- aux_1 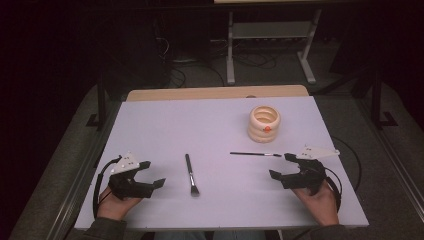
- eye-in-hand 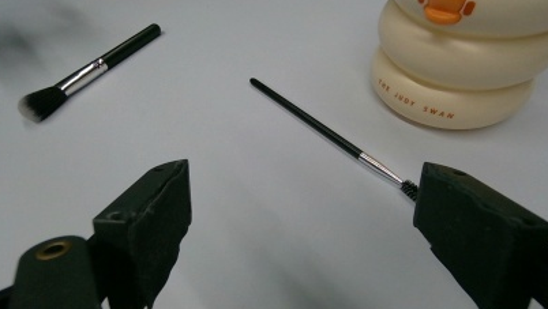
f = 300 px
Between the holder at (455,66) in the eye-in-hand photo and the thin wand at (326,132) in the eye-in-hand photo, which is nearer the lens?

The holder.

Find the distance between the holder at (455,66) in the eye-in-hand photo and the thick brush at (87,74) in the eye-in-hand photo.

292 mm.

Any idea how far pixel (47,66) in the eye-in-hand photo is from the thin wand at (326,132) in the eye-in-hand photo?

298 mm.

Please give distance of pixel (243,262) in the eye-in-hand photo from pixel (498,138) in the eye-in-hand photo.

176 mm.

